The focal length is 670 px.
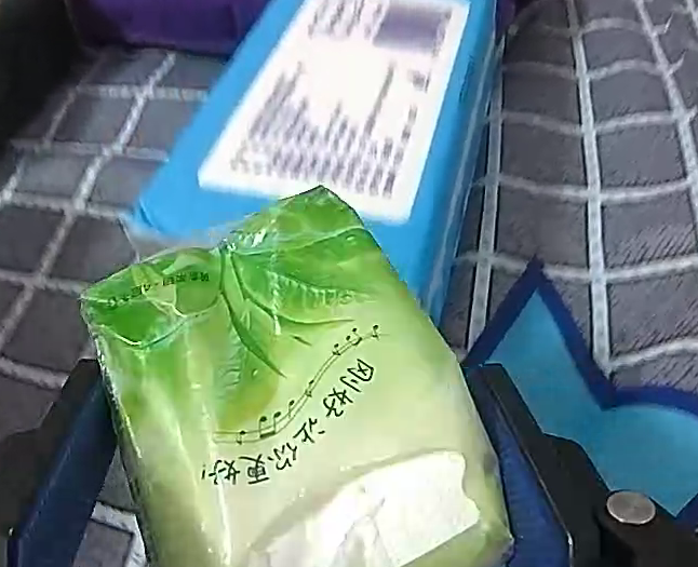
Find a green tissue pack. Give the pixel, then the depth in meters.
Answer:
(300,420), 0.103 meters

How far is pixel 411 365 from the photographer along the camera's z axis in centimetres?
10.8

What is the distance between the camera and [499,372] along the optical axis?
0.114 meters

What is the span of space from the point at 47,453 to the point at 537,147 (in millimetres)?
236

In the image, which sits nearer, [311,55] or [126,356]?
[126,356]

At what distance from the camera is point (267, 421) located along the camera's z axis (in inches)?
4.07

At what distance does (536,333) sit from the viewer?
0.219 metres

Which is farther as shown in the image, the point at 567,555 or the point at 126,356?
the point at 126,356

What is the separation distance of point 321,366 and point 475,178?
172 mm

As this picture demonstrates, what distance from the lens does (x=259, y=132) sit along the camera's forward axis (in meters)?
0.204

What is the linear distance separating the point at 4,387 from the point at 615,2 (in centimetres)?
35.5

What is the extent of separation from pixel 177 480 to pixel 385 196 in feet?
0.356

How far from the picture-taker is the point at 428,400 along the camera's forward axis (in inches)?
4.11

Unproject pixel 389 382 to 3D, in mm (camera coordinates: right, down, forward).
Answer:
(7, 16, 106)

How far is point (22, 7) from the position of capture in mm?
283

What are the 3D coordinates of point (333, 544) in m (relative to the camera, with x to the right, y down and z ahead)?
(-0.002, 0.038, 0.092)

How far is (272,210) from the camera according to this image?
13.0 centimetres

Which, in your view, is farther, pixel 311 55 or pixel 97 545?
pixel 311 55
